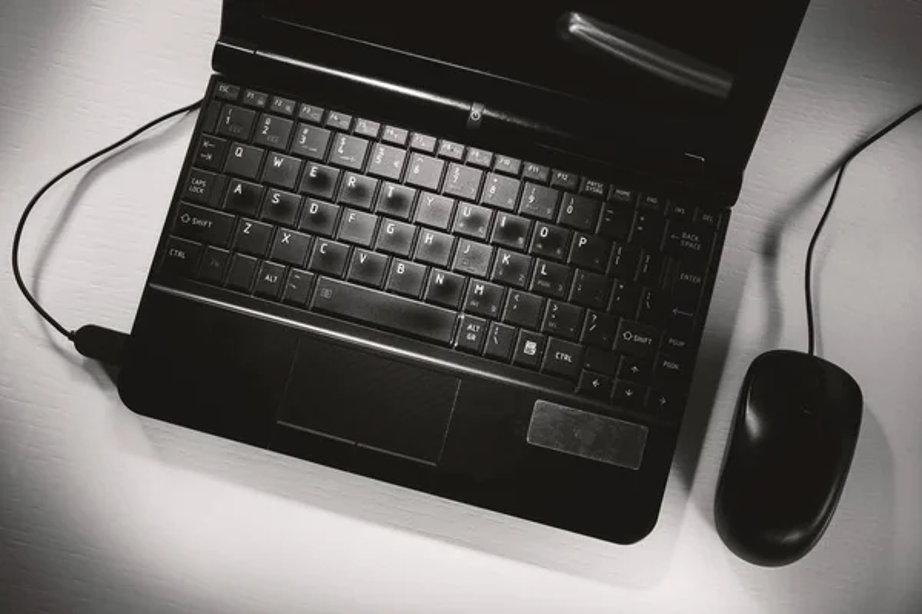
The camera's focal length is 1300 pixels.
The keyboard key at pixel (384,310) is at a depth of 0.584 m.
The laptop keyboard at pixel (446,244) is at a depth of 0.586 m.
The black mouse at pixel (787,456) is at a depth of 0.575 m.
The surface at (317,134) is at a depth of 0.594 m.
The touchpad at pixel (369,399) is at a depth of 0.585 m.
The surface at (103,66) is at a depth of 0.636 m.
